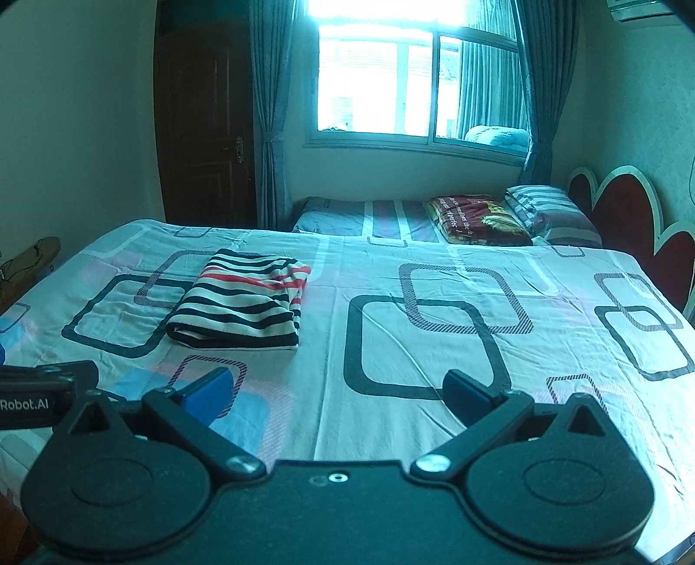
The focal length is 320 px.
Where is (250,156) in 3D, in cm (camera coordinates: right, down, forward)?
(-65.1, -99.2, 208.6)

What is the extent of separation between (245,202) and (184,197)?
0.538m

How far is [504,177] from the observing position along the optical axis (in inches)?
79.19

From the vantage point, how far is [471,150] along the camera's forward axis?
1.966 m

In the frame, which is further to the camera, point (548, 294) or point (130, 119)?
point (130, 119)

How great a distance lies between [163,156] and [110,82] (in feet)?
2.655

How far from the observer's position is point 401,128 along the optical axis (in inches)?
82.06

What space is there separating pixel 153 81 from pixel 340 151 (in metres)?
1.616

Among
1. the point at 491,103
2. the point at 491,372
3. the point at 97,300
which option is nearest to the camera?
the point at 491,372

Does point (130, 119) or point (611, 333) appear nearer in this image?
point (611, 333)

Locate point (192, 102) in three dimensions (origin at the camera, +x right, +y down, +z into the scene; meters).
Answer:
(-1.097, -1.420, 1.879)

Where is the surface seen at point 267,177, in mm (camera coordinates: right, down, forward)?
(-500, -794, 2042)

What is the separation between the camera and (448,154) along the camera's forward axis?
1.993 metres

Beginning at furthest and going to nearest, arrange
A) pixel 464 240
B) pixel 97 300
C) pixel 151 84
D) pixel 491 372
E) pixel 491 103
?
pixel 491 103 > pixel 151 84 > pixel 464 240 > pixel 97 300 > pixel 491 372

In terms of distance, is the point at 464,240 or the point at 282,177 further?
the point at 282,177

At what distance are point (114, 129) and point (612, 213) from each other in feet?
10.707

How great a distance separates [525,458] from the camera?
0.054 metres

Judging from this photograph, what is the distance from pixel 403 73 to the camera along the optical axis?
6.132 feet

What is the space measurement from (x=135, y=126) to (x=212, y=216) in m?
0.972

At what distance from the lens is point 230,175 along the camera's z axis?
7.091 ft

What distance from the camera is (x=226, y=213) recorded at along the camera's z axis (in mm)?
2317

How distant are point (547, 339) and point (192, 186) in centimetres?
248.1

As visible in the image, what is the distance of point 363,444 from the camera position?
371 mm
